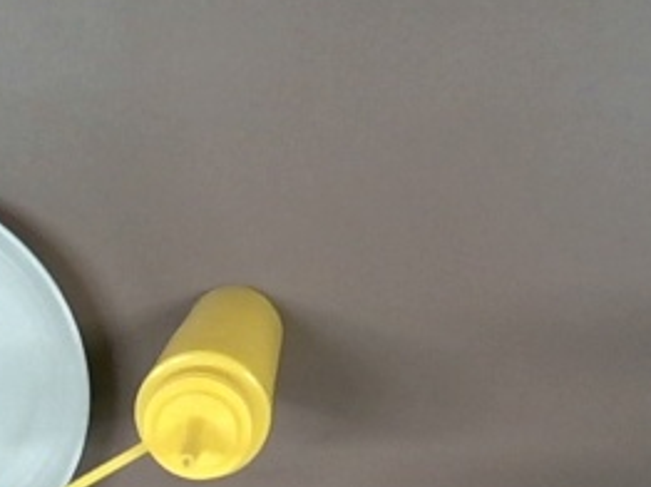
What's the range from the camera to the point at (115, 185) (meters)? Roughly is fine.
0.46 m
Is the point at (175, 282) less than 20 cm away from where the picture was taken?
No
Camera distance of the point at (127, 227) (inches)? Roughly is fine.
18 in
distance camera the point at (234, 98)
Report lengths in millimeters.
459 mm
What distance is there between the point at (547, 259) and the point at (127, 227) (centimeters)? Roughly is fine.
20 cm
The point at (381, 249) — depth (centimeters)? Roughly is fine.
47 cm
